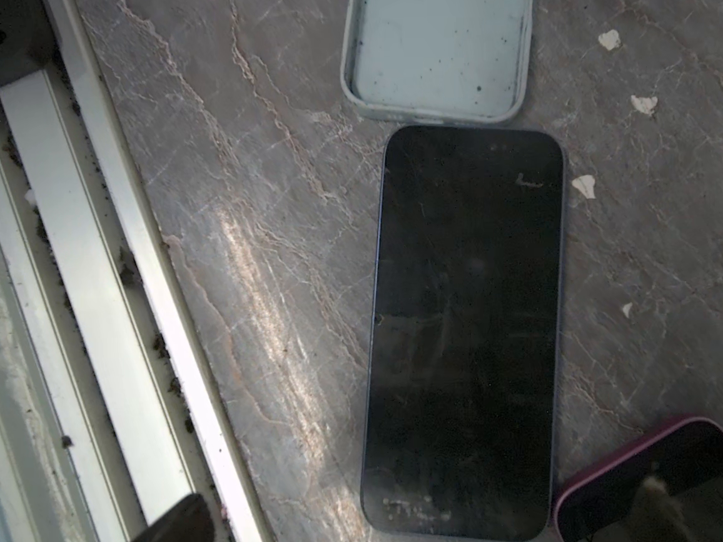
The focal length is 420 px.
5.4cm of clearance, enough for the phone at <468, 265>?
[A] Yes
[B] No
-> [B]
